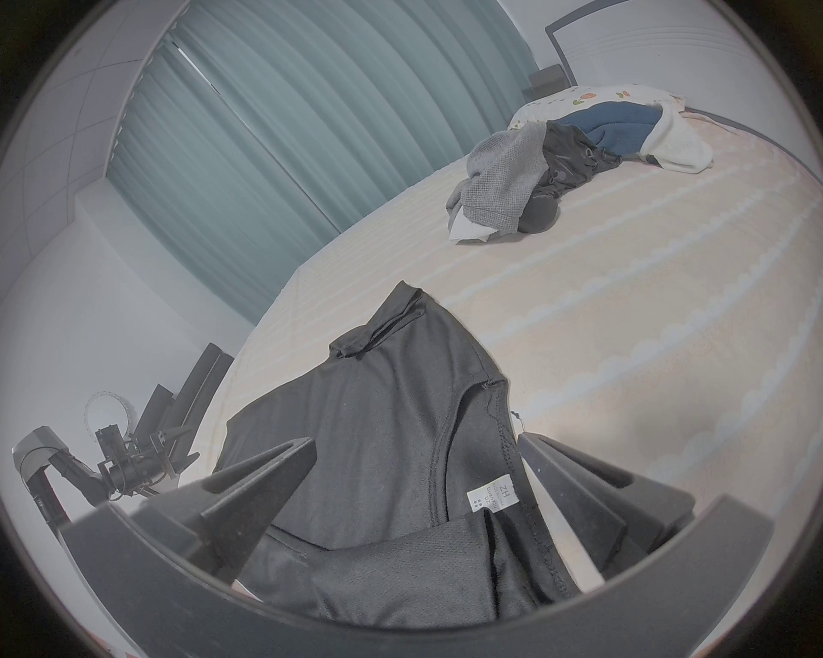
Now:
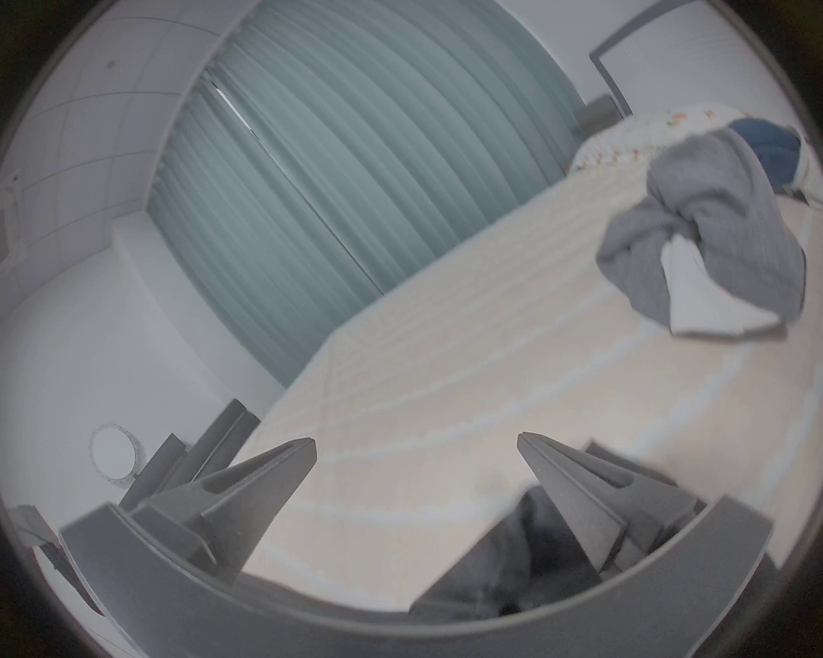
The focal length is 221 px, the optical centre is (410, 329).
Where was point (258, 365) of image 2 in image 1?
[230, 309]
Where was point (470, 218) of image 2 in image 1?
[419, 167]
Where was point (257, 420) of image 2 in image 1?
[232, 358]
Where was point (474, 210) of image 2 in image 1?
[423, 160]
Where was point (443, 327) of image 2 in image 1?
[371, 253]
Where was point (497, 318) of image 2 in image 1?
[397, 245]
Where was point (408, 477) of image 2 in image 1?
[339, 319]
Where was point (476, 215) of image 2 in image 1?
[424, 165]
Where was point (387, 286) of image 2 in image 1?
[344, 227]
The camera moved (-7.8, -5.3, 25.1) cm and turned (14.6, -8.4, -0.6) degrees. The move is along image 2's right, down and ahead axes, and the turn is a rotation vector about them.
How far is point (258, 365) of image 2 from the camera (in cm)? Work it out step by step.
In image 1: (230, 309)
Lens distortion: too large to triangulate
Depth ≈ 197.5 cm
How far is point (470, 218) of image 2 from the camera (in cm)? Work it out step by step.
In image 1: (419, 167)
Lens distortion: too large to triangulate
Depth ≈ 112.5 cm
